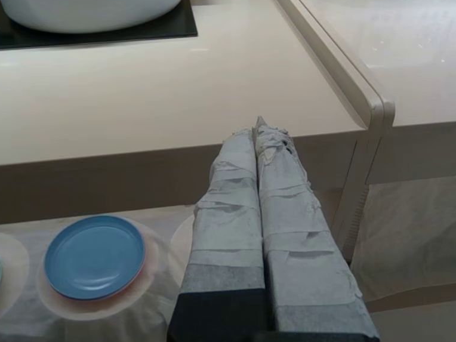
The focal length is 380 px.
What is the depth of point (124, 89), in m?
0.49
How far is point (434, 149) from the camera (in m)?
0.46
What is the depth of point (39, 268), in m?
0.76
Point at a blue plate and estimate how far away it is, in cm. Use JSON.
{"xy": [95, 252], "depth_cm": 78.2}
